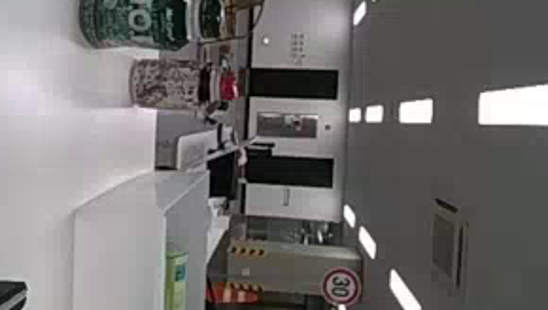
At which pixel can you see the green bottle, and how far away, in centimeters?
[133,14], 34.4 centimeters

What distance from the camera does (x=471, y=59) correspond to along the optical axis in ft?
13.19

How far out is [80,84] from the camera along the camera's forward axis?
362 mm

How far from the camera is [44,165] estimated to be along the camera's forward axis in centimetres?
31.5

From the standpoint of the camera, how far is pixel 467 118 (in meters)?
4.06

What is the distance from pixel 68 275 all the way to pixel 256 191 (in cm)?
886.2

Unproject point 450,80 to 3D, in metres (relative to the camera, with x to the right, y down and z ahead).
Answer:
(1.831, -0.790, 4.456)

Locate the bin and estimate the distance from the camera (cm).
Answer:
[118, 252], 38.4 cm

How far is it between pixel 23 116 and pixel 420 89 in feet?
17.79

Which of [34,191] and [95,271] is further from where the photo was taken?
[95,271]

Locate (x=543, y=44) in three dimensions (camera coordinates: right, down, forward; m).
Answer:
(1.857, -0.776, 3.005)

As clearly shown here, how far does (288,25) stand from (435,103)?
466.7 centimetres

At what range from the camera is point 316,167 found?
29.825ft

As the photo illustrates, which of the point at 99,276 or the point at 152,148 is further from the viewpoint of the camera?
the point at 152,148

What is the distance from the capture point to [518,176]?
322.2 cm

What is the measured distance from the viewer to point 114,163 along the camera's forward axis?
46.3cm

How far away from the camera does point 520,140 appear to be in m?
3.22

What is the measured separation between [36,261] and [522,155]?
11.489 feet

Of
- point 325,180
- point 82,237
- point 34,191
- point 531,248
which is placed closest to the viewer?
point 34,191
